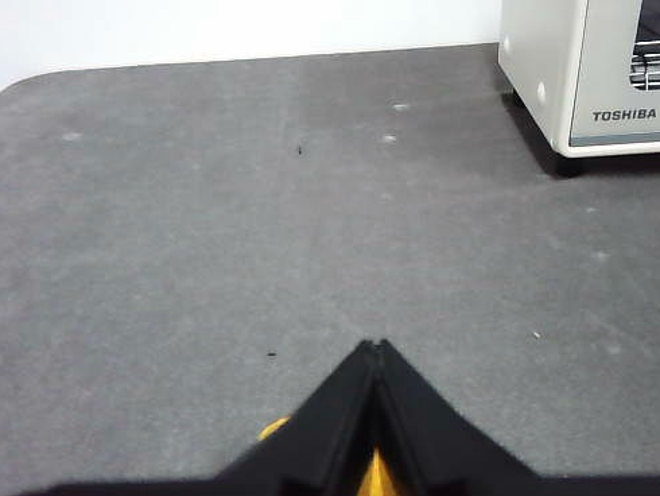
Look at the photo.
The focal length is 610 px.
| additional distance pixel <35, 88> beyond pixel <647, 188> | 30.4 cm. |
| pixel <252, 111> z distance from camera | 59.8 cm. |
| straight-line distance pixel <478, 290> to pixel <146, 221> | 23.6 cm. |
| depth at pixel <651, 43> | 35.8 cm. |
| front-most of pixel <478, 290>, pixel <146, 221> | Pixel <478, 290>. |
